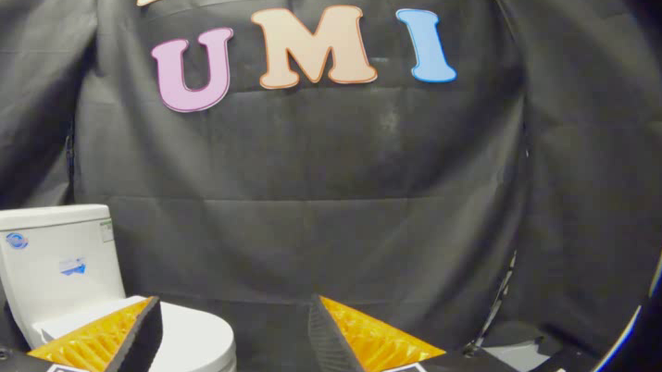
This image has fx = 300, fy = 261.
Checking the point at (440, 321) against the tank near (56, 266), the one with less depth is the tank near (56, 266).
By my estimate, the point at (144, 50) is 83.6cm from the camera.
Measured from the camera, the point at (310, 98) is 86.6cm away.
